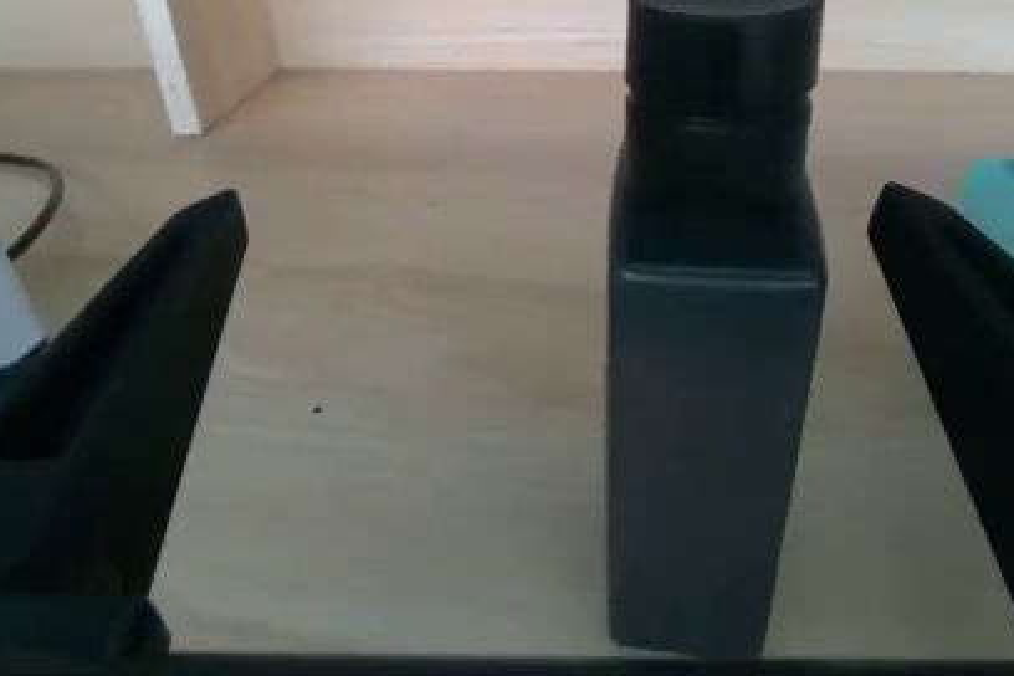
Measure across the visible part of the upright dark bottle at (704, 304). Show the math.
Actual size ≈ 3.2 cm
Edges: (607, 304), (823, 304)
Size in pixels = 823 - 607 = 216 px
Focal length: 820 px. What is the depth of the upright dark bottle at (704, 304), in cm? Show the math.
Depth = focal length × actual size / size in pixels = 820 × 3.2 / 216 = 12.1 cm
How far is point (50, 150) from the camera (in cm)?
46.1
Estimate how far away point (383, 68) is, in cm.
50.6
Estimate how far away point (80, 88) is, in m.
0.527
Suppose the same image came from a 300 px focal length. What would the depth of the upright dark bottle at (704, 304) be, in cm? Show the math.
Depth = focal length × actual size / size in pixels = 300 × 3.2 / 216 = 4.4 cm
